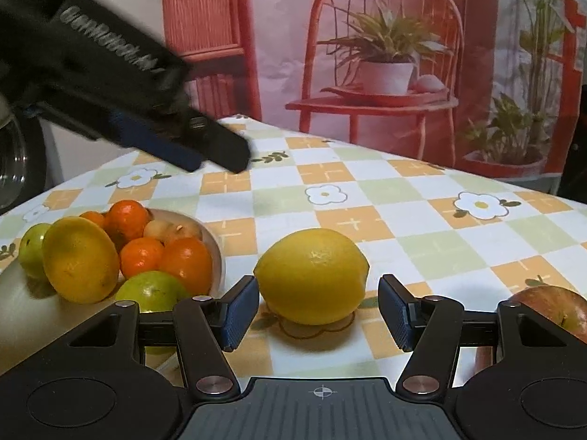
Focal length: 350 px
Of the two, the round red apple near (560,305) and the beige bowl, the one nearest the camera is the round red apple.
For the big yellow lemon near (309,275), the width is 59 mm.
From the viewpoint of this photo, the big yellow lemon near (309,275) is 174 mm away.
